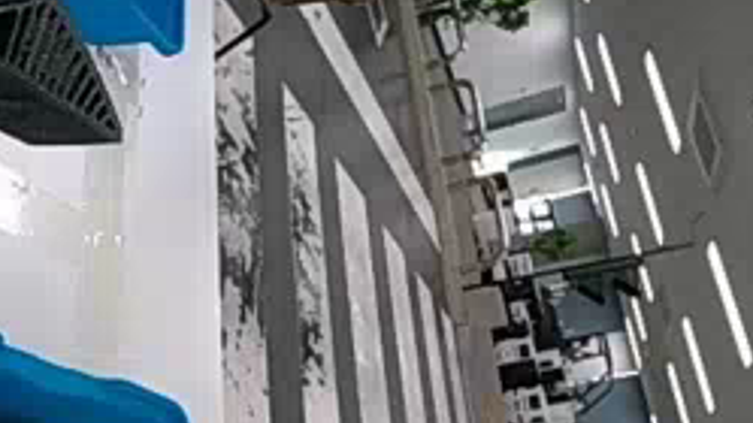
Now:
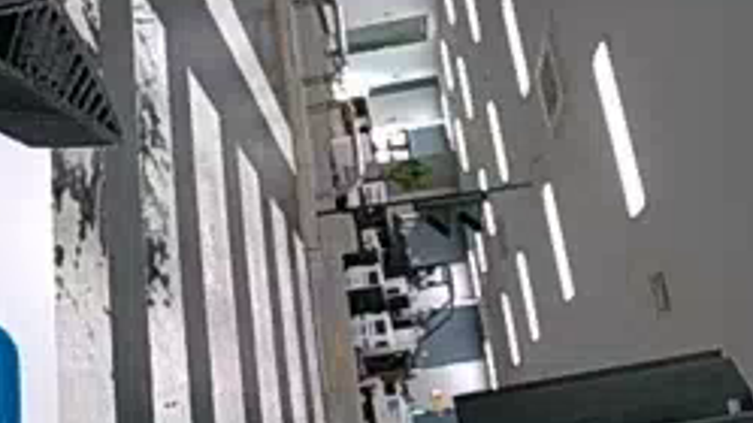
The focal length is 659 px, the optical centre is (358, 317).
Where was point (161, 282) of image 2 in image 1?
[315, 361]
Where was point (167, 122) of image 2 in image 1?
[317, 209]
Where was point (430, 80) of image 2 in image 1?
[571, 148]
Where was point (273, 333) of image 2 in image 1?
[425, 411]
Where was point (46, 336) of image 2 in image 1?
[215, 415]
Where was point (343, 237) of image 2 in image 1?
[491, 310]
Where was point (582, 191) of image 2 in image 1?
out of view
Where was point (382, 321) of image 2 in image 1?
[536, 396]
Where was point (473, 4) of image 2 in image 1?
[612, 68]
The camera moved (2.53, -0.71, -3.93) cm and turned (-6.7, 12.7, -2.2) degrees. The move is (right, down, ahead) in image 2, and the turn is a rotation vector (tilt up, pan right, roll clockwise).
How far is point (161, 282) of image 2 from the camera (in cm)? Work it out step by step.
Match in image 1: (315, 361)
Lens distortion: small
Corrected for the turn = (315, 361) rotated by (6.7, -12.7, 2.2) degrees = (163, 279)
Shift in y = 279 - 282 = -3 px, too small to triangulate
Depth by eye: about 295.3 cm
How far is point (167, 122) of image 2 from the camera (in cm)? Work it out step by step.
Match in image 1: (317, 209)
Lens distortion: small
Corrected for the turn = (317, 209) rotated by (6.7, -12.7, 2.2) degrees = (168, 117)
Shift in y = 117 - 122 = -5 px, too small to triangulate
Depth by eye: about 337.6 cm
